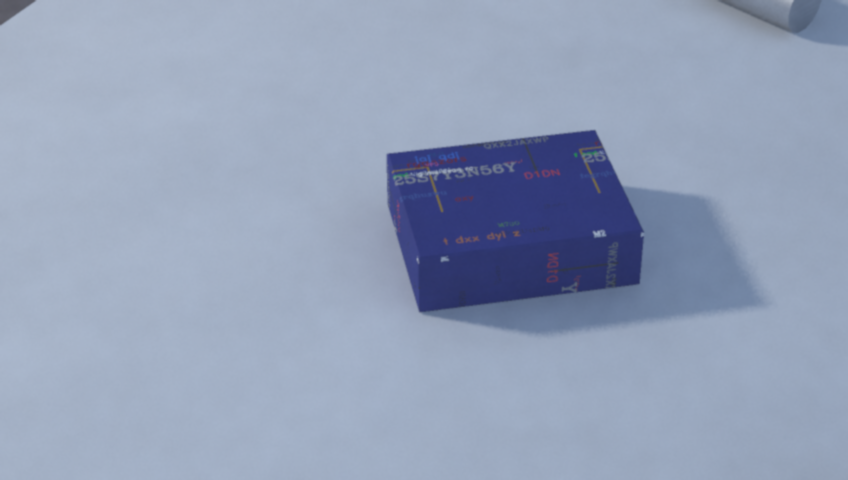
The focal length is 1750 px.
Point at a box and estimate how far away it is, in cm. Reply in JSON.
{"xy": [512, 220], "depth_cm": 66.4}
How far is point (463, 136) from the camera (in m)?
0.757
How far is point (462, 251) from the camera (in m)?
0.650
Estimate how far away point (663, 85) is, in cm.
78.8
